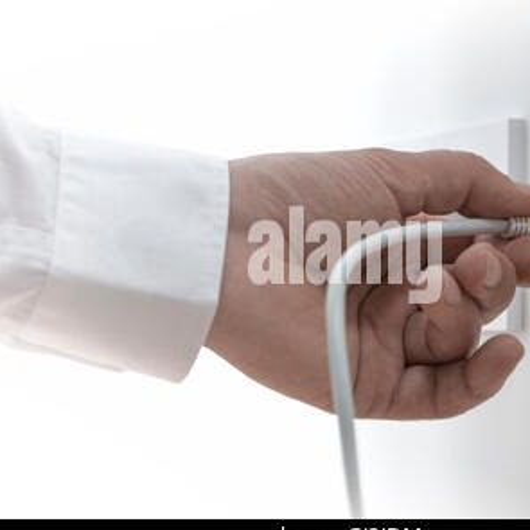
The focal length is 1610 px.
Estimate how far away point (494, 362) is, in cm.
59.7
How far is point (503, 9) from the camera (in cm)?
68.9
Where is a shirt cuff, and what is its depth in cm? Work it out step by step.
Location: (133, 257)
Opposite edges: (114, 367), (151, 148)
Size in pixels = √((151 − 114)² + (367 − 148)²) = 222 px
True size ≈ 8.4 cm
Depth = focal length × true size ÷ size in pixels = 1610 × 8.4 ÷ 222 = 60.9 cm
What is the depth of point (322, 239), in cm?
62.1
